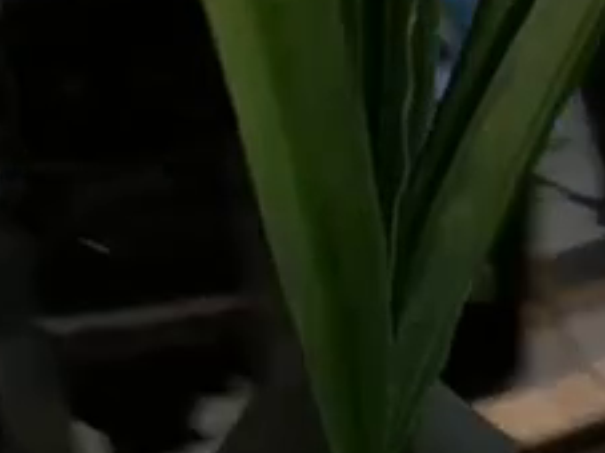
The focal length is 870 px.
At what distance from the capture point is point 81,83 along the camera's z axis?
19.5 centimetres

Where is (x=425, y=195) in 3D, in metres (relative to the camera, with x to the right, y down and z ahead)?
(0.011, -0.003, 0.083)

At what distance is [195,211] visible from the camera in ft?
0.671

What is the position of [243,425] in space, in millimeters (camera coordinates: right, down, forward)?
(-6, 18, 80)

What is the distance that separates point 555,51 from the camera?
0.080 m

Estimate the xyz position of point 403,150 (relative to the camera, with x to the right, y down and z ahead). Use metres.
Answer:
(0.010, -0.007, 0.085)

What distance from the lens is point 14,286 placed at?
7.39 inches

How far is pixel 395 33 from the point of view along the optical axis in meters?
0.084

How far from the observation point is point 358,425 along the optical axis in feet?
0.257

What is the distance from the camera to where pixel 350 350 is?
0.076 m

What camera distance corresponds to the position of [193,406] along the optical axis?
0.211 metres

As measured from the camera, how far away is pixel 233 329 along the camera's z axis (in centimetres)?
20.2
